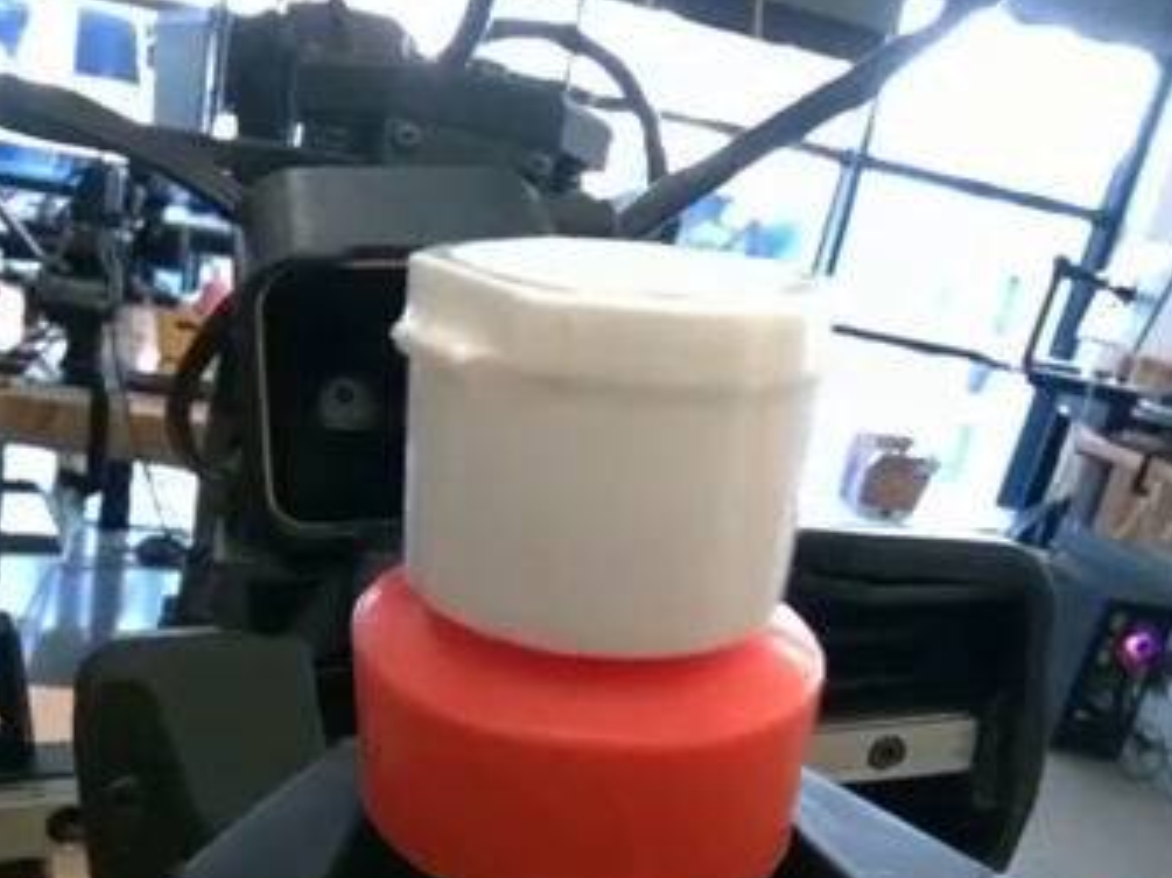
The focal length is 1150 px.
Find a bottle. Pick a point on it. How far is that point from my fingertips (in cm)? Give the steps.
Where the fingertips would meet: at (569, 794), depth ~ 10.9 cm
Bottle: at (592, 820), depth ~ 7.1 cm
Forward = object depth - fingertip depth = 7.1 - 10.9 = -3.8 cm
Right of the fingertips ~ -0.2 cm
Down from the fingertips ~ -0.5 cm
Distance = sqrt(forward**2 + right**2 + down**2) = sqrt((-3.8)**2 + (-0.2)**2 + (-0.5)**2) = 3.8 cm
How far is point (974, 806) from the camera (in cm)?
17.8
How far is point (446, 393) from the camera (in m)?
0.068
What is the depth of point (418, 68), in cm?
20.7
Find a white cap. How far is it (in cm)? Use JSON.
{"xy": [610, 435], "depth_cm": 6.4}
